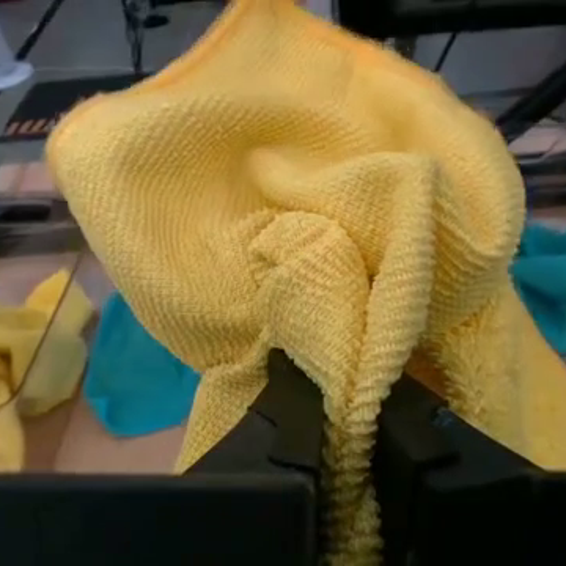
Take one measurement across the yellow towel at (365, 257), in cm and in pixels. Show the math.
Actual size ≈ 8.1 cm
Edge pixels: (163, 342), (524, 191)
Size in the image = sqrt((524 - 163)^2 + (342 - 191)^2) = 391 px
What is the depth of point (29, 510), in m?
0.035
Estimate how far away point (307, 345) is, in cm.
8.9
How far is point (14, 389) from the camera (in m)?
0.370
